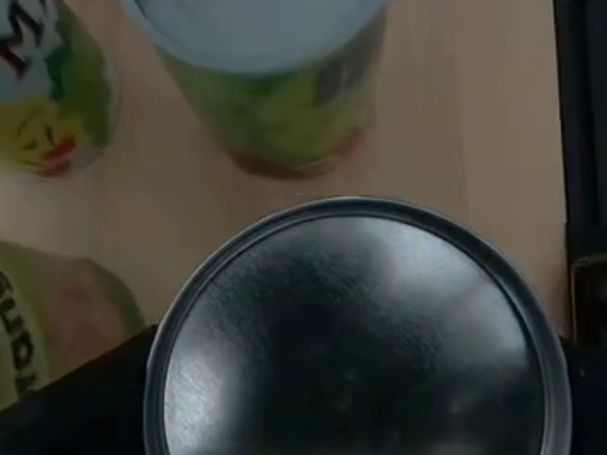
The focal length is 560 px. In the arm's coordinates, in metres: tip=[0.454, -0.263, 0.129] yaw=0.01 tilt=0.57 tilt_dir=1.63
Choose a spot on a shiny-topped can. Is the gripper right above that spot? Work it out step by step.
Shiny-topped can: at (356, 375)
Going straight down, the gripper lands at: (355, 358)
Offset right in the picture ≈ -0.001 m
Offset up in the picture ≈ -0.004 m
Picture right, in the arm's axes = (cos(yaw), sin(yaw)) = (cos(0.01), sin(0.01)) = (1.000, 0.010)
Picture up, in the arm's axes = (-sin(yaw), cos(yaw)) = (-0.010, 1.000)
Move = offset right × picture right + offset up × picture up = -0.001 × (1.000, 0.010) + (-0.004) × (-0.010, 1.000) = (-0.001, -0.004) m
New position = tip + move = (0.454, -0.263) + (-0.001, -0.004) = (0.453, -0.267) m
Length of the move = √((-0.001)² + (-0.004)²) = 0.004 m
Lined up (within 0.02 m)? 0.004 < 0.02, so yes
